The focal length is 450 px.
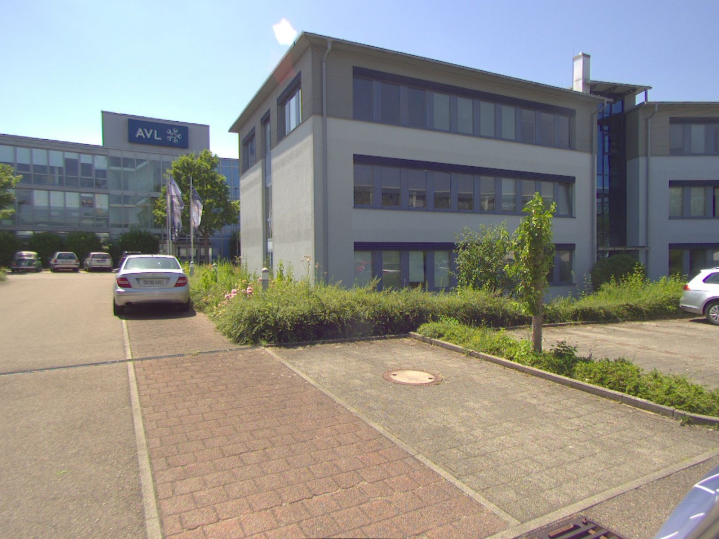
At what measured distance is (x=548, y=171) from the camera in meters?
21.2

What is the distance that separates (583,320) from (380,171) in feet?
30.6

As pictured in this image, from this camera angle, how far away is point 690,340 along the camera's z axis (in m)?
8.90

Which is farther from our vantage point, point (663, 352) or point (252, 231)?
point (252, 231)

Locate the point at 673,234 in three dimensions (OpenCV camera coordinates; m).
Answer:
(16.37, -1.77, 23.60)

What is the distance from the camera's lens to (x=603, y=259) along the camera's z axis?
824 inches

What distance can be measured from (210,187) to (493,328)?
33.6 m

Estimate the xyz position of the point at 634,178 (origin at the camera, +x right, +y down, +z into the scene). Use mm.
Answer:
(14737, -4737, 24187)

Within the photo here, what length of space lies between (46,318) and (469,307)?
9.46 metres

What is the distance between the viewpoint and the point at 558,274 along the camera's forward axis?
2189 cm

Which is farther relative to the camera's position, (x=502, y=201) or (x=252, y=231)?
(x=252, y=231)

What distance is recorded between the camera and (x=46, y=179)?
3999 cm

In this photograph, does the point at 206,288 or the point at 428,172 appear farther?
the point at 428,172

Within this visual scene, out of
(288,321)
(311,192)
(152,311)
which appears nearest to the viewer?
(288,321)

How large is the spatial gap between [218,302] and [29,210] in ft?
129

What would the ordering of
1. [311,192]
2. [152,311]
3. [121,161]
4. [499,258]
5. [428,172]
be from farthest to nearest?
[121,161] > [428,172] > [311,192] > [499,258] > [152,311]

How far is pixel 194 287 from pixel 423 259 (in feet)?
30.5

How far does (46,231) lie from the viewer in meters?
40.1

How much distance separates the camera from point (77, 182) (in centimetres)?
4133

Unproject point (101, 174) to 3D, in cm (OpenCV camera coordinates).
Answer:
(-2914, -1039, 4978)

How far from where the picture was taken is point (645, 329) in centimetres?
1026

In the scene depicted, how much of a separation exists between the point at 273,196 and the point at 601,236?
1754 cm

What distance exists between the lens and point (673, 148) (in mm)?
23433
